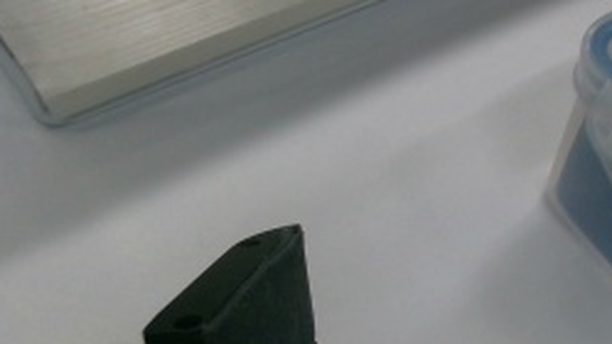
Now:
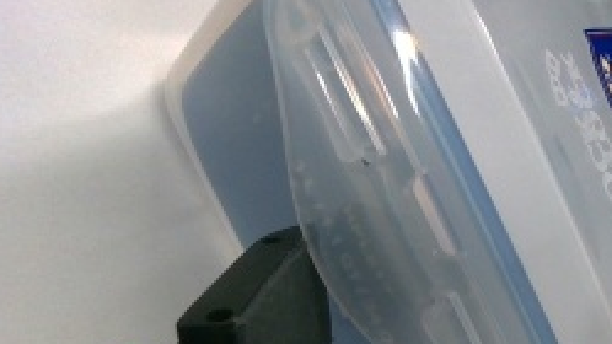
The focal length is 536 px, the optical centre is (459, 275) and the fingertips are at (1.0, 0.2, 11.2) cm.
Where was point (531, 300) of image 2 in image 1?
out of view
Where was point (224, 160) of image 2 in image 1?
[590, 219]
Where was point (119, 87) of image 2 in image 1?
[524, 202]
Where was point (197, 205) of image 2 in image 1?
[581, 252]
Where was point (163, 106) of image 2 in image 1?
[549, 203]
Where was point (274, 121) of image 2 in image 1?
[609, 187]
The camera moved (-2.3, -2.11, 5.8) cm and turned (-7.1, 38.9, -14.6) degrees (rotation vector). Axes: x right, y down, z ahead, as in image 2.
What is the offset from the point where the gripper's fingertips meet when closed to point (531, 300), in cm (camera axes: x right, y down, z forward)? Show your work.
Match in image 1: out of view, so can't triangulate
Estimated depth ≈ 8.5 cm
Right of the camera = (x - centre x) × depth / focal length = (531 - 459) × 8.5 / 536 = 1.1 cm
Down from the camera = (y - centre y) × depth / focal length = (300 - 275) × 8.5 / 536 = 0.4 cm
Offset = (right, down, depth) - fingertips = (1.1, 0.4, 8.5) - (1.0, 0.2, 11.2) = (0.1, 0.2, -2.7) cm
Between the fingers? maybe
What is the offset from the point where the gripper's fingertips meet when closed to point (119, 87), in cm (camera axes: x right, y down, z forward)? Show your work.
Match in image 1: (524, 202)
Lens distortion: small, but the point shifts too little to triangulate reliably
Estimated depth ≈ 11.3 cm
Right of the camera = (x - centre x) × depth / focal length = (119 - 459) × 11.3 / 536 = -7.2 cm
Down from the camera = (y - centre y) × depth / focal length = (87 - 275) × 11.3 / 536 = -4.0 cm
Offset = (right, down, depth) - fingertips = (-7.2, -4.0, 11.3) - (1.0, 0.2, 11.2) = (-8.2, -4.2, 0.1) cm
Between the fingers? no
